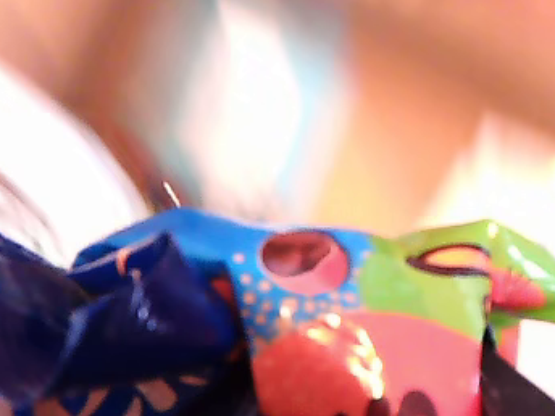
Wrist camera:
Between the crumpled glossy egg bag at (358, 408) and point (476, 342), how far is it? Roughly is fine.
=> 19 mm
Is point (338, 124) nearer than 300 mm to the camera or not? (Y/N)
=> Y
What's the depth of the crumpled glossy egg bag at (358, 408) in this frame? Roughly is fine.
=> 89 mm
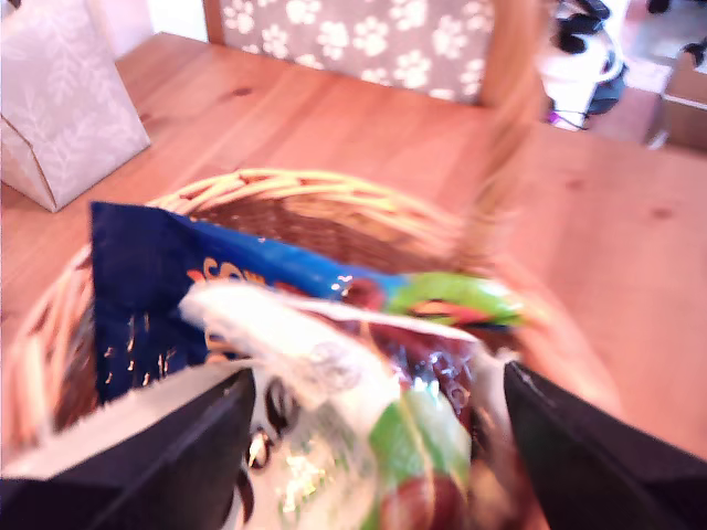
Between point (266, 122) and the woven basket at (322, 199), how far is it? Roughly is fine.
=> 256 mm
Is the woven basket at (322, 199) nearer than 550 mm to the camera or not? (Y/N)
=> Y
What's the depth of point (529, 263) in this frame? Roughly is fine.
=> 370 mm
